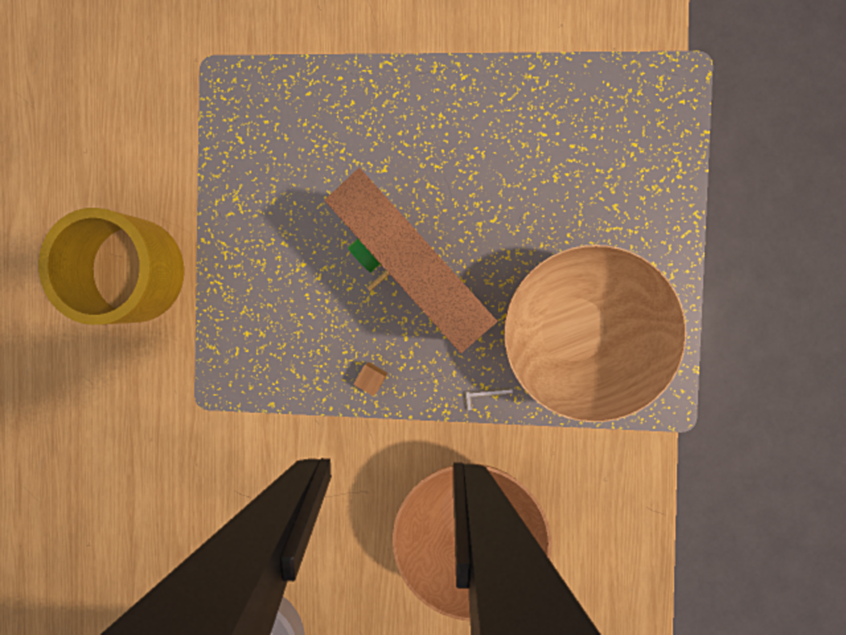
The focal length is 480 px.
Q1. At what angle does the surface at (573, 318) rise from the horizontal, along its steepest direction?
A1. about 0 deg

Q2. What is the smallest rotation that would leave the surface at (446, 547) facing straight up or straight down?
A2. about 52 deg

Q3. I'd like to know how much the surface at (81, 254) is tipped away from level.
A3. about 90 deg

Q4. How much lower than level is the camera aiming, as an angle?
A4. about 86 deg

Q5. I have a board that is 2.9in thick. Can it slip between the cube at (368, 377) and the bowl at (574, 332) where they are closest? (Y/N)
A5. Y

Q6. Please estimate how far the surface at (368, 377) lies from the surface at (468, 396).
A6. about 3.3in

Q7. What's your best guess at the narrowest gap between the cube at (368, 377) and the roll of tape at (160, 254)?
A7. about 6.9in

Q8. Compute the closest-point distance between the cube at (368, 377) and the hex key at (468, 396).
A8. about 2.6in

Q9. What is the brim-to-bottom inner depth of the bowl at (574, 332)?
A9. about 2.3in

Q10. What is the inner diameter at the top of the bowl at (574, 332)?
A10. about 4.8in

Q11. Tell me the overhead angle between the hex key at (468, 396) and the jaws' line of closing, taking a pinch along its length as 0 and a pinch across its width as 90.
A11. about 7 deg

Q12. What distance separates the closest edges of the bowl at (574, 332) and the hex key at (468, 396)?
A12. about 1.2in

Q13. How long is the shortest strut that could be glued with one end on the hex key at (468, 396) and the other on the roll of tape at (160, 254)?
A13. about 10.3in

